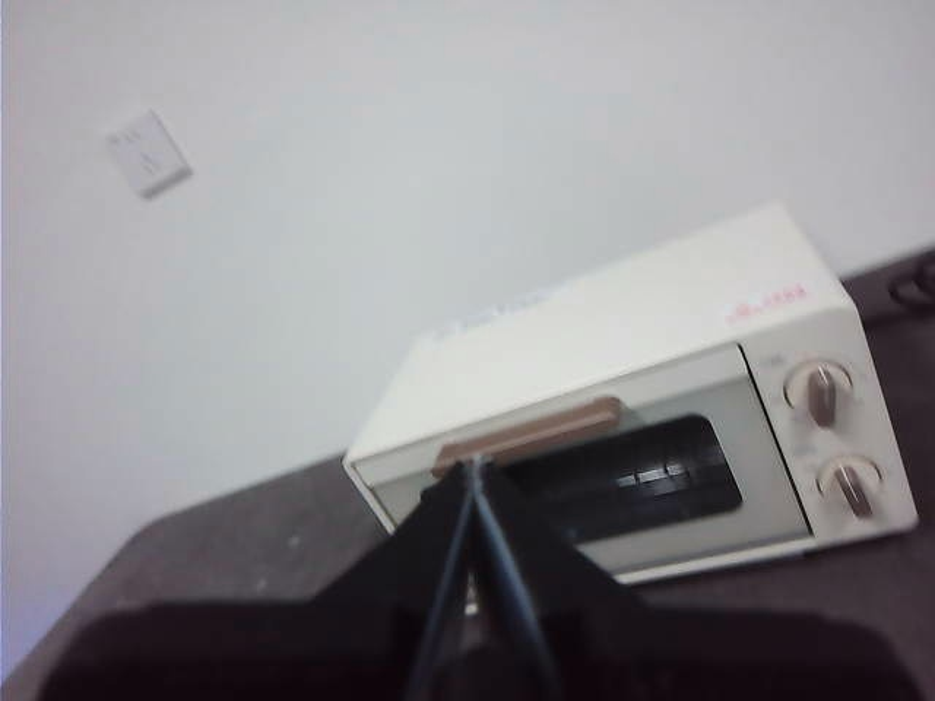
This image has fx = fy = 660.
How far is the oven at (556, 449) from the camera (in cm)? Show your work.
Physical size ≈ 35.9 cm
Edge pixels: (370, 504), (871, 358)
Apparent size = √((871 - 370)² + (504 - 358)²) = 522 px
Depth = focal length · physical size / apparent size = 660 · 35.9 / 522 = 45.4 cm
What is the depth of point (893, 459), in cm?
40.9
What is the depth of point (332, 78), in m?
0.755
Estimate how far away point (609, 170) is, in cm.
76.9
